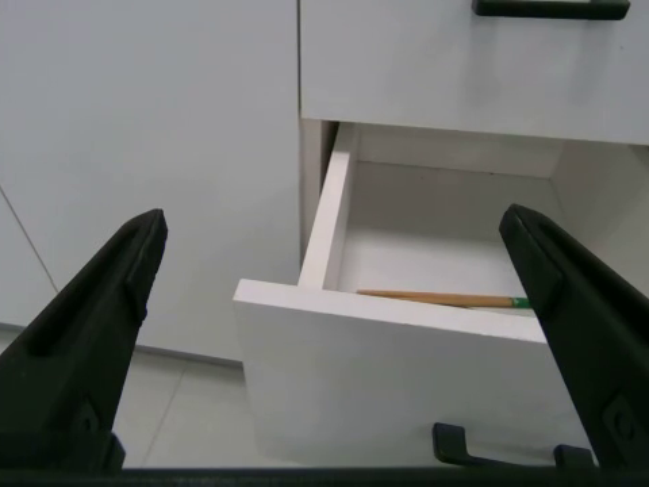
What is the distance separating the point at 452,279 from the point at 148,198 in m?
0.35

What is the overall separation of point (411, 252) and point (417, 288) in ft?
0.18

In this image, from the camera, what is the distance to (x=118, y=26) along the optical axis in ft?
1.21

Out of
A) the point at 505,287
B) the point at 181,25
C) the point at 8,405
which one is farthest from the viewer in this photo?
the point at 505,287

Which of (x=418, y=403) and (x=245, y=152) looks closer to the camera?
(x=418, y=403)

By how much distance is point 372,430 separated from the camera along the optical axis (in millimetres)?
333

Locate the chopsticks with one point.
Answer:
(442, 298)

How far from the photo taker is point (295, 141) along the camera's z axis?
1.362 feet

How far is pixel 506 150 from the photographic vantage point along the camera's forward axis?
626mm

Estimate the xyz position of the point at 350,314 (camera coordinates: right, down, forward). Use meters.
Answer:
(0.015, 0.040, 0.250)

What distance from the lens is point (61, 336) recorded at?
0.08 meters

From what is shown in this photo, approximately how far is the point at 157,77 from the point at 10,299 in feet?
1.59

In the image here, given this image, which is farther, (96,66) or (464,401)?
(96,66)

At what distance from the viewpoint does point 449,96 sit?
373mm

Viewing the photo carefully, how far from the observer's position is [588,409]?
0.09 meters

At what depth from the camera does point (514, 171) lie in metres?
0.65

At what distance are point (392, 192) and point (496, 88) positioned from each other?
9.83 inches

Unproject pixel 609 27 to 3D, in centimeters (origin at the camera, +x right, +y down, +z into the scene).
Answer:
(20.8, -15.7, 32.8)
